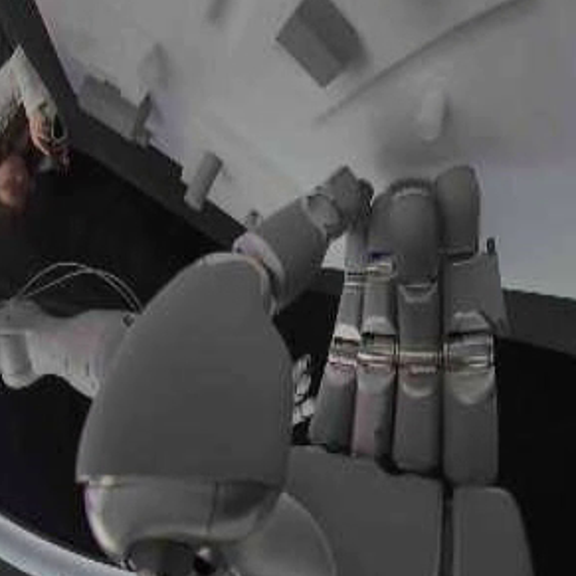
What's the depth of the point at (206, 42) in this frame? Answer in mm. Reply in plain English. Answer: The point at (206, 42) has a depth from the camera of 114 millimetres.
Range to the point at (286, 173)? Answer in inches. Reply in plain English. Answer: The point at (286, 173) lies at roughly 7.3 inches from the camera.
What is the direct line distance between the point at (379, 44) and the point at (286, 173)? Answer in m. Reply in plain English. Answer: The segment joining the point at (379, 44) and the point at (286, 173) has a length of 0.115 metres.
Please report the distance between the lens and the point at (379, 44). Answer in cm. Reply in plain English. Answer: Along the camera's viewing axis, the point at (379, 44) is 7.5 centimetres out.
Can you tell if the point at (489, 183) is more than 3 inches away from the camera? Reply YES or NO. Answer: YES
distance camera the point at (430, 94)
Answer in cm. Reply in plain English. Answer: In camera coordinates, the point at (430, 94) has a depth of 8.2 centimetres.
